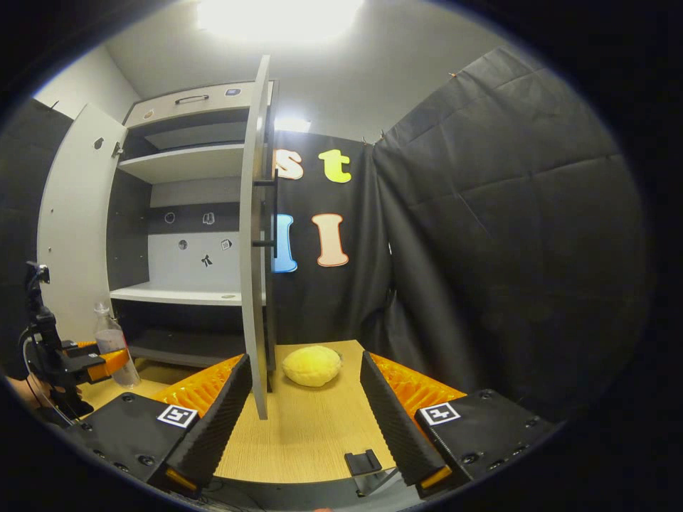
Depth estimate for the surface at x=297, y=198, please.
approximately 1158 millimetres
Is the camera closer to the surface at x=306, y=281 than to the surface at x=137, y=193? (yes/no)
no
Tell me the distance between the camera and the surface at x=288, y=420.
approximately 444 millimetres
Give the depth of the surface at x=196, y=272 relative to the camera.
approximately 758 millimetres
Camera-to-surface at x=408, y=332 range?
approximately 1102 millimetres
